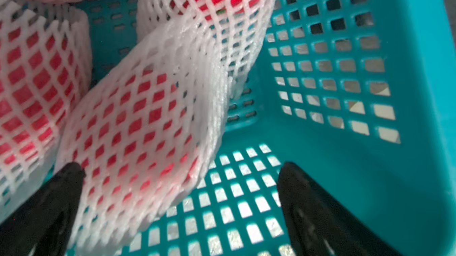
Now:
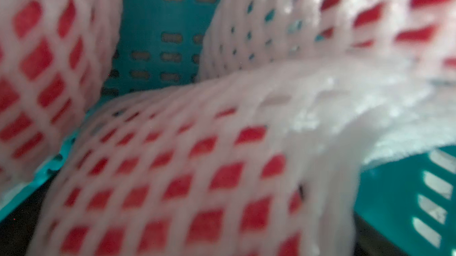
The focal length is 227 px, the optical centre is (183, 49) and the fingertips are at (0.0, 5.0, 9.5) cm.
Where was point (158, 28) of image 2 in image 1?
[115, 47]
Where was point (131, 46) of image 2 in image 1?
[101, 62]
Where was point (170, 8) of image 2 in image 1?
[119, 34]
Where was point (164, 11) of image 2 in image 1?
[116, 36]
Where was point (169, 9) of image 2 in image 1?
[118, 34]
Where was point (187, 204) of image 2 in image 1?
[130, 102]
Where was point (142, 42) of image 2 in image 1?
[107, 58]
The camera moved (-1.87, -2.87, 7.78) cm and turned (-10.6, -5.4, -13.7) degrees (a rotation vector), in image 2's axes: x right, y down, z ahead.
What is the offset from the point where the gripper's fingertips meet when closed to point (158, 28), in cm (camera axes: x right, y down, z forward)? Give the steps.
Match in image 1: (115, 47)
Lens distortion: small, but non-square pixels can throw off triangulation
Depth ≈ 10.7 cm
Right of the camera = (x − centre x) × depth / focal length = (158 − 183) × 10.7 / 227 = -1.2 cm
Down from the camera = (y − centre y) × depth / focal length = (28 − 49) × 10.7 / 227 = -1.0 cm
Offset = (right, down, depth) − fingertips = (-1.2, -1.0, 10.7) − (0.0, 5.0, 9.5) = (-1.2, -6.0, 1.2) cm
Would the fingertips close on that exact spot? no
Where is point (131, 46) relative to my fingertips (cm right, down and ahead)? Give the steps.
Match in image 1: (101, 62)
Lens distortion: small, but non-square pixels can throw off triangulation
Depth ≈ 10.9 cm
Right of the camera = (x − centre x) × depth / focal length = (131 − 183) × 10.9 / 227 = -2.5 cm
Down from the camera = (y − centre y) × depth / focal length = (46 − 49) × 10.9 / 227 = -0.1 cm
Offset = (right, down, depth) − fingertips = (-2.5, -0.1, 10.9) − (0.0, 5.0, 9.5) = (-2.5, -5.1, 1.4) cm
Would the fingertips close on that exact spot? no
